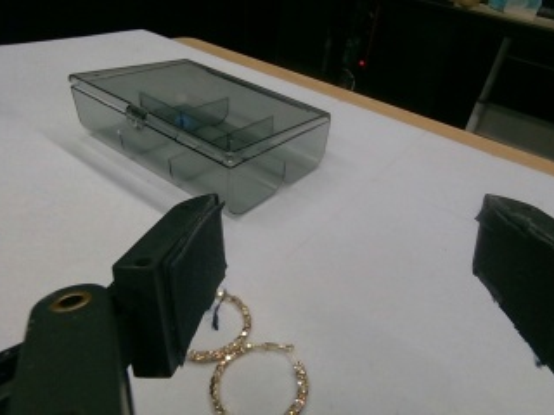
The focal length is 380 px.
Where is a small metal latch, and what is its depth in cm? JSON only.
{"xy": [135, 113], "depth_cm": 27.0}
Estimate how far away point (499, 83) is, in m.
1.50
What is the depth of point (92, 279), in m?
0.21
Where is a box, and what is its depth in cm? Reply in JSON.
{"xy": [229, 156], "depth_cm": 23.9}
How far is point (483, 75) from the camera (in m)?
1.52
